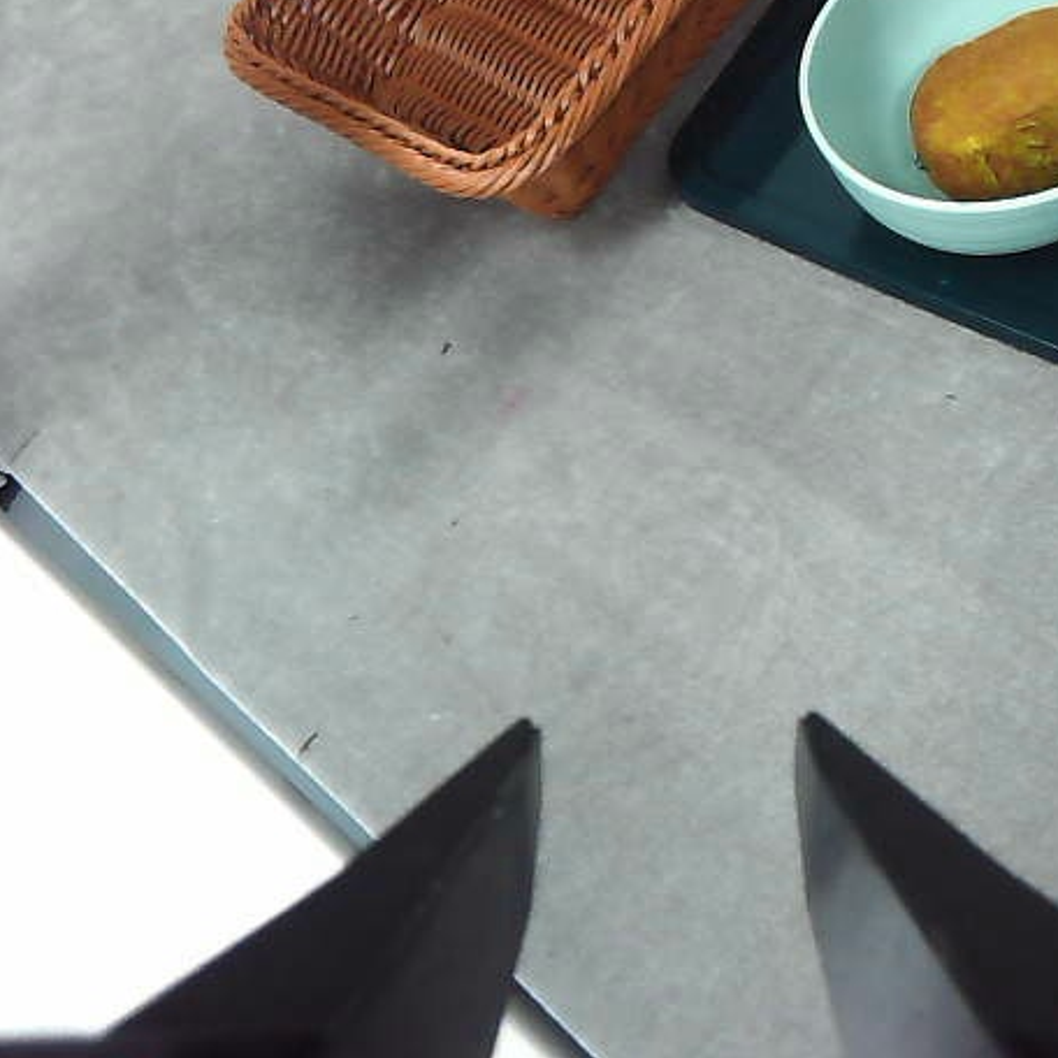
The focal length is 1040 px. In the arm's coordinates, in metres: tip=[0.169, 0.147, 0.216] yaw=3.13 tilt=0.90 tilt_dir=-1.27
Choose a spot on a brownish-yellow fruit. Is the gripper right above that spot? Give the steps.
Brownish-yellow fruit: at (1033, 103)
Going straight down, the gripper lands at: (914, 917)
Offset right in the image ≈ 0.065 m
Offset up in the image ≈ 0.220 m
Image right, in the arm's axes = (cos(yaw), sin(yaw)) = (cos(3.13), sin(3.13)) = (-1.000, 0.012)
Image up, in the arm's axes = (-sin(yaw), cos(yaw)) = (-0.012, -1.000)
Move = offset right × image right + offset up × image up = 0.065 × (-1.000, 0.012) + 0.220 × (-0.012, -1.000) = (-0.068, -0.219) m
New position = tip + move = (0.169, 0.147) + (-0.068, -0.219) = (0.101, -0.072) m
Length of the move = √((-0.068)² + (-0.219)²) = 0.229 m
Lined up (within 0.02 m)? 0.229 ≥ 0.02, so no
